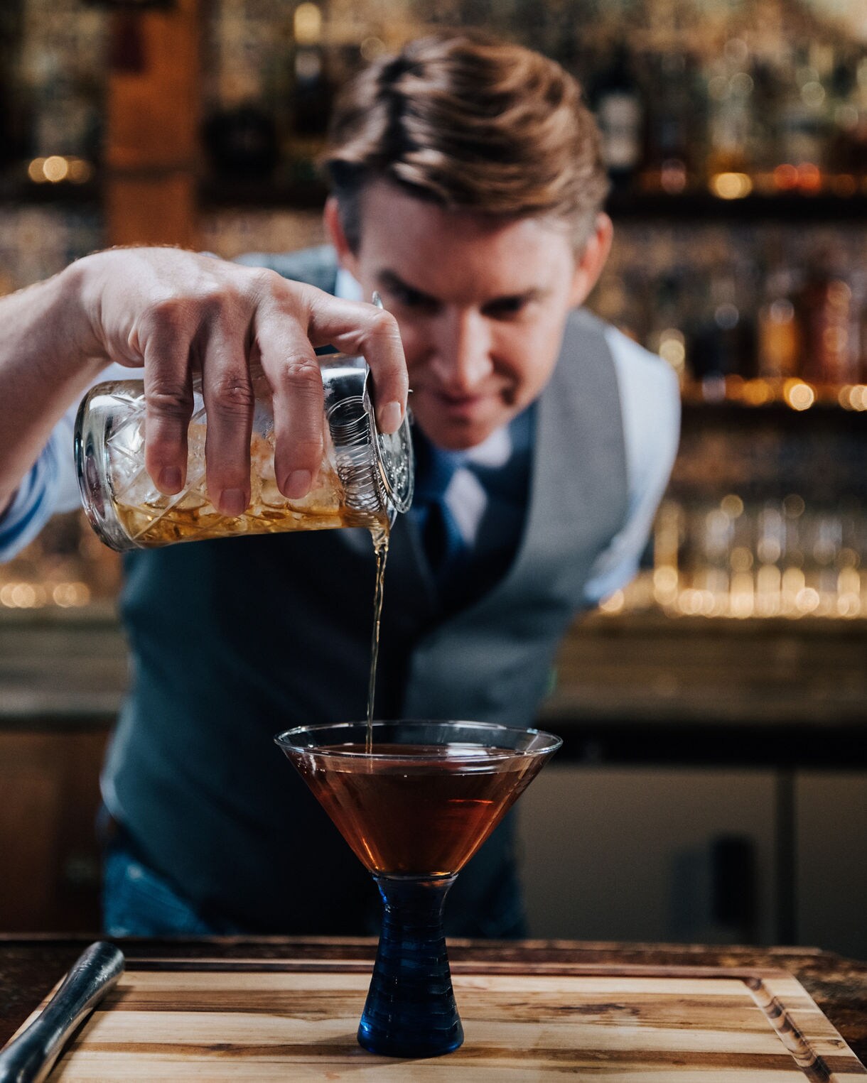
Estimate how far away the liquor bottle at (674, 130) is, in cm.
286.9
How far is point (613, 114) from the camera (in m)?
2.73
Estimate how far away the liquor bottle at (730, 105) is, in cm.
283.6
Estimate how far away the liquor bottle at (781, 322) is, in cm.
278.9
